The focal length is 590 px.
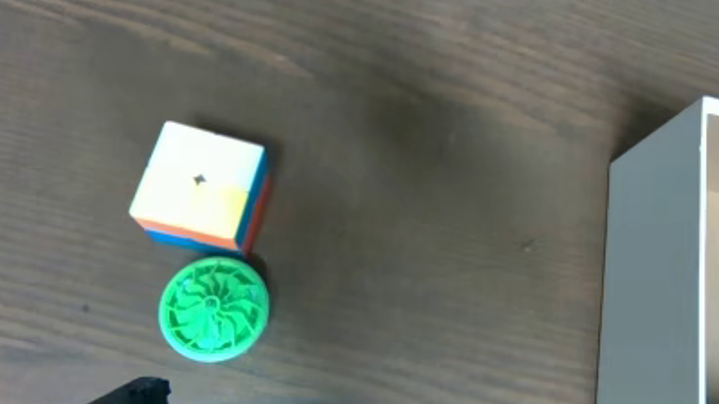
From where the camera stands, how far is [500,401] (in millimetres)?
323

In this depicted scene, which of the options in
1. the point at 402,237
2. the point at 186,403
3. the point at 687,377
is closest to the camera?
the point at 687,377

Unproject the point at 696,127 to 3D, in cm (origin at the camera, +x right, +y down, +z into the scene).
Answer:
(17.1, -3.8, 27.6)

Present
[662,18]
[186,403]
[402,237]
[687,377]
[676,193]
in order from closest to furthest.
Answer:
1. [687,377]
2. [676,193]
3. [186,403]
4. [402,237]
5. [662,18]

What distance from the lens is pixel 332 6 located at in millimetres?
388

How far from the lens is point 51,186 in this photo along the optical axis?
338mm

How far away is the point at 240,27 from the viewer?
0.377 metres

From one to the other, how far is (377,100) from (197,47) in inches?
4.42

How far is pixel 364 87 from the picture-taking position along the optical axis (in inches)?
14.68

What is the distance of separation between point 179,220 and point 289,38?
149mm

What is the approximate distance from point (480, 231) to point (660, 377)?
131 mm

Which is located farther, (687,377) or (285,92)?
(285,92)

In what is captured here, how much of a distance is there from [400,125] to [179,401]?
197 mm

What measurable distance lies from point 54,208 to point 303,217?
0.129m

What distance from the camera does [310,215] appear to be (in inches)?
13.61

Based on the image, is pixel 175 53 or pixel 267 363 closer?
pixel 267 363

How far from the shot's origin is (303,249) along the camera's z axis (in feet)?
1.115

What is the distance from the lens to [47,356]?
1.028ft

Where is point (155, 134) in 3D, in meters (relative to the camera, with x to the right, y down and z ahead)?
(-0.114, -0.038, 0.352)

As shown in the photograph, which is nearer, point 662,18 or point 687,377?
point 687,377

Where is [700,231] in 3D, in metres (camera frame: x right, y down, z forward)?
(0.160, 0.014, 0.256)

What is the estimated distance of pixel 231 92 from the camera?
364mm

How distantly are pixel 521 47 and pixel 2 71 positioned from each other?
0.312m
